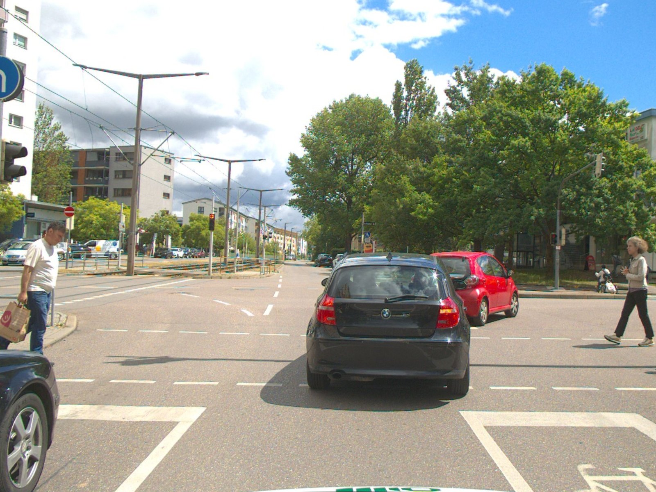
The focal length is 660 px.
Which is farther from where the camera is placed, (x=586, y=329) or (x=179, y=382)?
(x=586, y=329)

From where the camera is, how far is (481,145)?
42055 millimetres

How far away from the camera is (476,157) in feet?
126

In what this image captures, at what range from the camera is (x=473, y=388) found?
269 inches

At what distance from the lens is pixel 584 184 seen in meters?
34.5

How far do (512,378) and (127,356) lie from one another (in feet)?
16.5

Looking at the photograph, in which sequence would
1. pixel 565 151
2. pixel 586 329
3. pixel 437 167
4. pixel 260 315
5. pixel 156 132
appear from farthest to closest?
pixel 437 167
pixel 565 151
pixel 156 132
pixel 260 315
pixel 586 329

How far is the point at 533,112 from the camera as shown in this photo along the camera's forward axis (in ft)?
130

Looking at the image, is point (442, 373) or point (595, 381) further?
point (595, 381)

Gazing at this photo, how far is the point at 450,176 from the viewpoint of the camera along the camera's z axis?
45383mm

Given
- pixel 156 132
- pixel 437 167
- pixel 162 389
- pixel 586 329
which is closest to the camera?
pixel 162 389

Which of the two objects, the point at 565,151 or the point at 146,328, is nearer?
the point at 146,328

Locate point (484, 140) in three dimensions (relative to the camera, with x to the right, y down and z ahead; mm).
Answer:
(9625, -6189, 40346)

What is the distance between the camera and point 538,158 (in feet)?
123

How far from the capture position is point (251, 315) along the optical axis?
14.6 m

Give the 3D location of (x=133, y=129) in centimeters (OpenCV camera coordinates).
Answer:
(-971, -556, 3347)

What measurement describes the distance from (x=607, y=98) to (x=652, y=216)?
1007cm

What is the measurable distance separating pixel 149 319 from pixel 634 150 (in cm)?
3379

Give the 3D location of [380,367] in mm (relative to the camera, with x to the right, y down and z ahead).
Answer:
(493, 1100, 6248)

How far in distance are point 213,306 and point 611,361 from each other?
33.6ft

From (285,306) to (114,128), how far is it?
20.2 metres

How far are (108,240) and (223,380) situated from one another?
67.0 m

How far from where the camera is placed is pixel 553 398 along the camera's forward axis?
22.3ft
